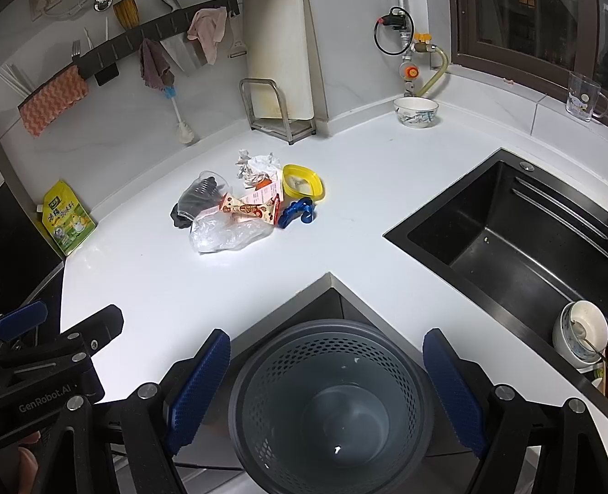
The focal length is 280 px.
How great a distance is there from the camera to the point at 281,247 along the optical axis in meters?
0.417

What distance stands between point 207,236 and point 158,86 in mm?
400

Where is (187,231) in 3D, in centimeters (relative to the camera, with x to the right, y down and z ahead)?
(-21.8, -3.2, 49.8)

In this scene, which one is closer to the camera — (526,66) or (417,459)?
(417,459)

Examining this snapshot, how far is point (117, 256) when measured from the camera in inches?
19.68

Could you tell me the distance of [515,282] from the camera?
496mm

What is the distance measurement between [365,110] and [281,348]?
2.015 feet

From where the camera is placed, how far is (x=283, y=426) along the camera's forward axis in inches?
17.36

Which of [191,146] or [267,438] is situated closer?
[267,438]

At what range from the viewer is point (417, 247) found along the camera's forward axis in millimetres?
367

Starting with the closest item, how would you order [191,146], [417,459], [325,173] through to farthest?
1. [417,459]
2. [325,173]
3. [191,146]

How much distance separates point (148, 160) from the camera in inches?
26.18

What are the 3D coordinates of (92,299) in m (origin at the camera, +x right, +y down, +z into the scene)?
(-0.418, 0.092, 0.428)

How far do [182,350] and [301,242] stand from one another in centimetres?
22.8

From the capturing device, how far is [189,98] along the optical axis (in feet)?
2.099

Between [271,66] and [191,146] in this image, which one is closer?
[271,66]

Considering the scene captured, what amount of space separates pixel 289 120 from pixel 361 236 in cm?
37.6

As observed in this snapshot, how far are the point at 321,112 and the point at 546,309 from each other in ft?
2.293

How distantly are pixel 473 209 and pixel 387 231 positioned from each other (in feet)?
0.853

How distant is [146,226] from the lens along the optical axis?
1.794ft

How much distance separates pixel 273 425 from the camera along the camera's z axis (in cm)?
40.7

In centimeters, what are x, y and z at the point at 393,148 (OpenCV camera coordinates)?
(19.0, -21.7, 56.7)

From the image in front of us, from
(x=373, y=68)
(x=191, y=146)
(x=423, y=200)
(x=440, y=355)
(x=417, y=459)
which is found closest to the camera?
(x=440, y=355)
